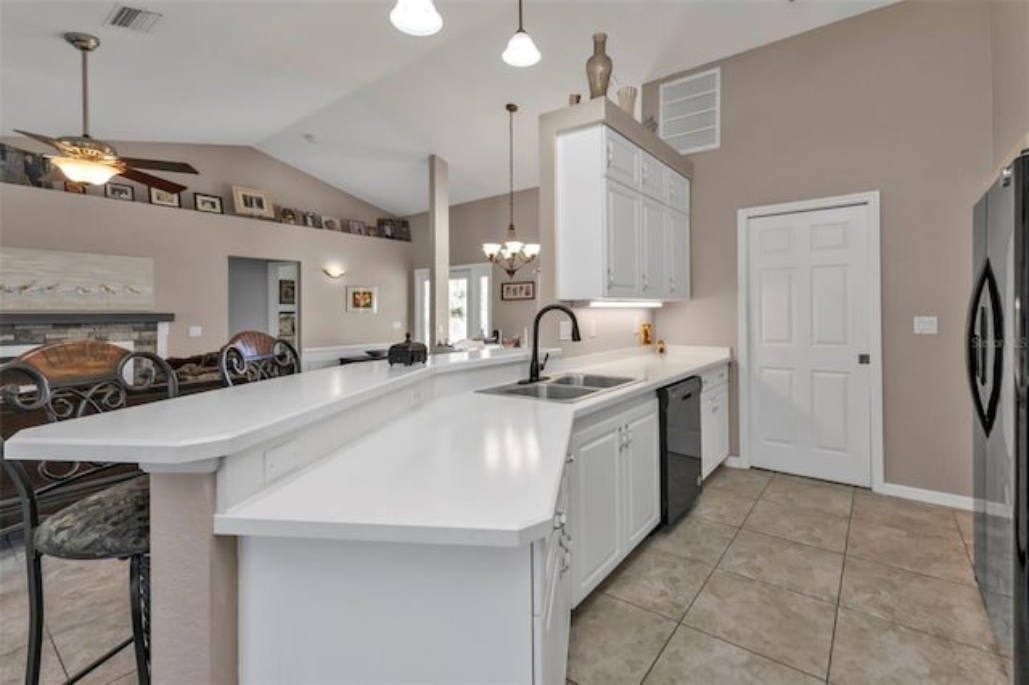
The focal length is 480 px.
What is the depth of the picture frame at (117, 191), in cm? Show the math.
Opposite edges: (104, 189), (134, 194)
Physical size ≈ 37.4 cm
Size in the image = √((134 - 104)² + (194 - 189)²) = 30 px
Distance = focal length × physical size / size in the image = 480 × 37.4 / 30 = 598.4 cm
